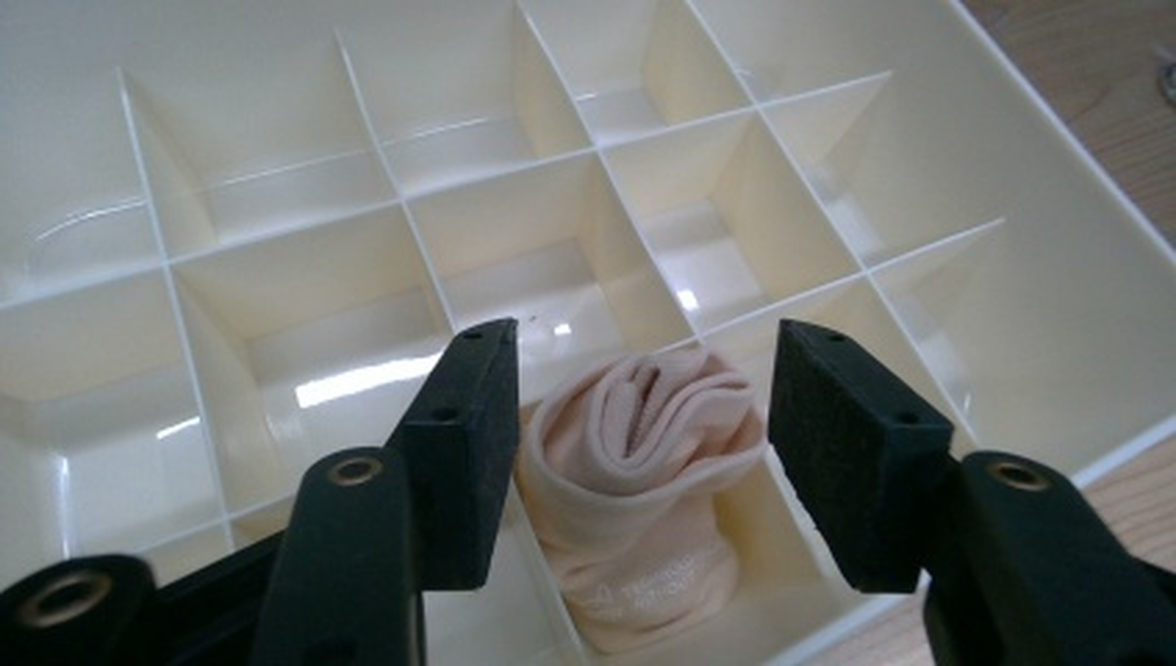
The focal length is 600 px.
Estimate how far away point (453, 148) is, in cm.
22.2
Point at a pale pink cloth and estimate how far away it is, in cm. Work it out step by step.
Position in the image: (647, 431)
Endpoints: (539, 539), (760, 450)
Size in pixels = sqrt((760 - 539)**2 + (539 - 450)**2) = 238 px
Real size ~ 5.4 cm
Distance = focal length * real size / size in pixels = 600 * 5.4 / 238 = 13.6 cm
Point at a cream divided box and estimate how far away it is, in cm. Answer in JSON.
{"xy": [317, 181], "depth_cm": 20.8}
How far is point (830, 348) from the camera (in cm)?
8.8
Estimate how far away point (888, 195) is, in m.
0.22
